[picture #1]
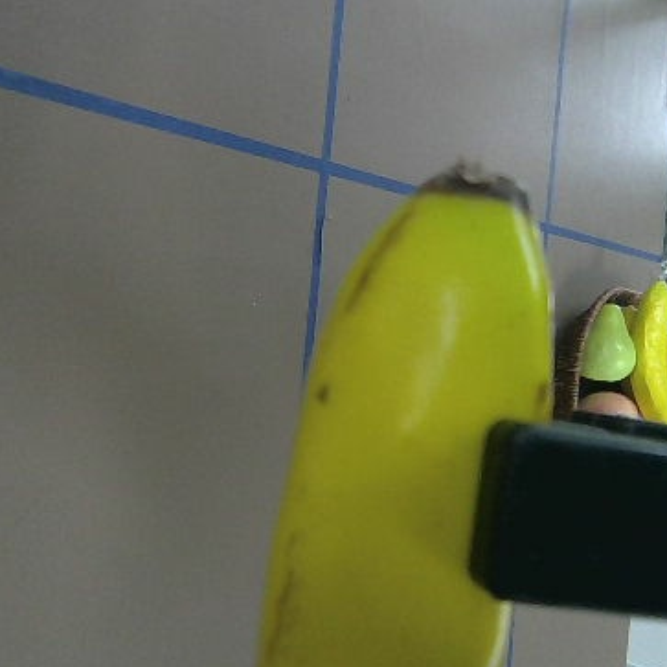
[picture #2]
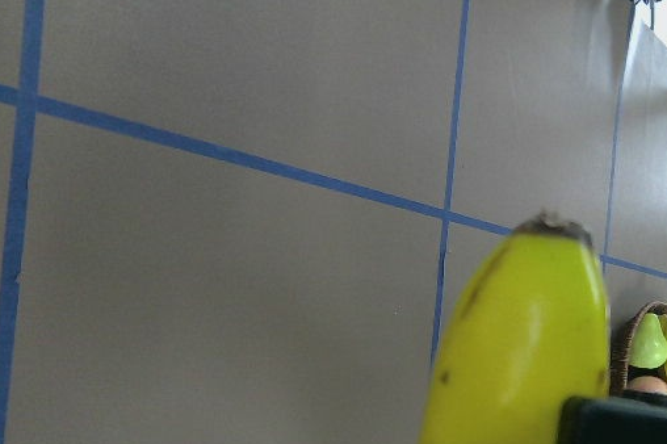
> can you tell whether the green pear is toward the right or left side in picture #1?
right
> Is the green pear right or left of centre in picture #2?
right
